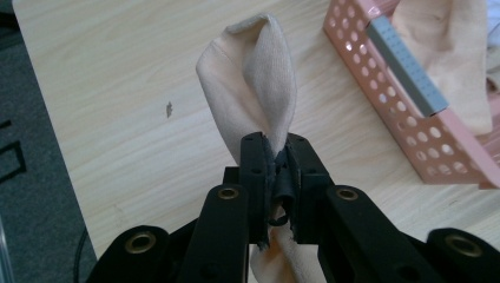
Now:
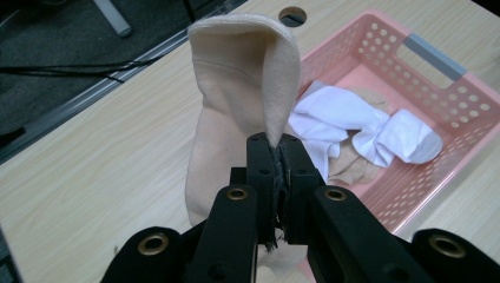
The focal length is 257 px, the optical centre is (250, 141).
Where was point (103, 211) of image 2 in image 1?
[159, 59]
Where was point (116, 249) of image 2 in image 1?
[170, 107]
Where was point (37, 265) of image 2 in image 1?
[69, 104]
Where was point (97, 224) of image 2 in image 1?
[150, 73]
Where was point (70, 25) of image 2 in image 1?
out of view
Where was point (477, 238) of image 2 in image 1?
out of view
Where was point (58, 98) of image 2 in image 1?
out of view
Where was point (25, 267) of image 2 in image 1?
[55, 102]
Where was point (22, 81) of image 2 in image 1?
out of view
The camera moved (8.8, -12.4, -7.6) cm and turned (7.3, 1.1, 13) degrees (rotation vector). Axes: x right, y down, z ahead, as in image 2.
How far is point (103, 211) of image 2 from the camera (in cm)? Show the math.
Same point in image 1: (159, 59)
Lens distortion: small
With the camera's turn undone = (159, 59) rotated by (-7.3, -1.1, -13) degrees = (144, 115)
Parallax in y = 115 - 211 = -96 px
Pixels from centre = 115 - 141 = -26 px
Depth = (focal length × move down - pixels from centre × move ahead) / parallax = (257 × (-12.4) - (-26) × (-7.6)) / (-96) = (-3186.8 - 197.6) / (-96) = -3384.4 / (-96) = 35.3 cm
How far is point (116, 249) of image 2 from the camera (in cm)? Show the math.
Same point in image 1: (170, 107)
Lens distortion: small
With the camera's turn undone = (170, 107) rotated by (-7.3, -1.1, -13) degrees = (163, 159)
Parallax in y = 159 - 249 = -90 px
Pixels from centre = 159 - 141 = 18 px
Depth = (focal length × move down - pixels from centre × move ahead) / parallax = (257 × (-12.4) - 18 × (-7.6)) / (-90) = (-3186.8 - (-136.8)) / (-90) = -3050 / (-90) = 33.9 cm
